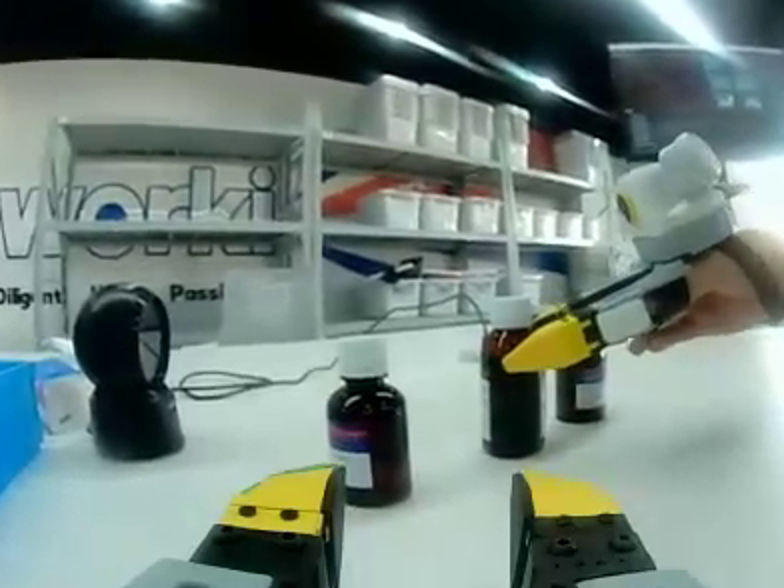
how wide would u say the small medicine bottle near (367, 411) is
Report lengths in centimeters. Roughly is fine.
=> 4
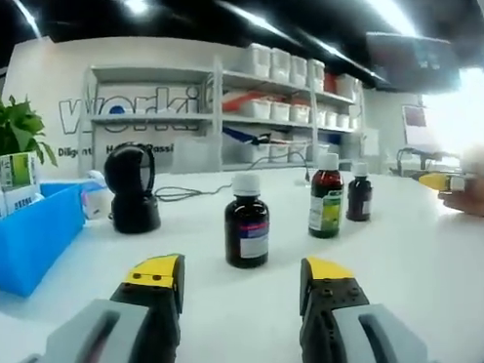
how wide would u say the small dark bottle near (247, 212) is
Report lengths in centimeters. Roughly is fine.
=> 4
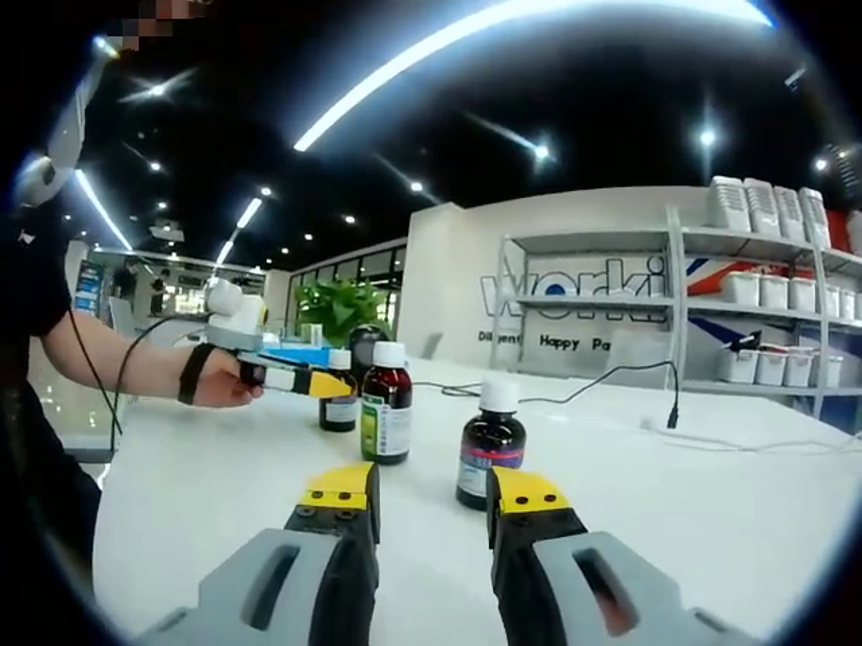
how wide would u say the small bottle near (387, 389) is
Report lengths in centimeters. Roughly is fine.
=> 4
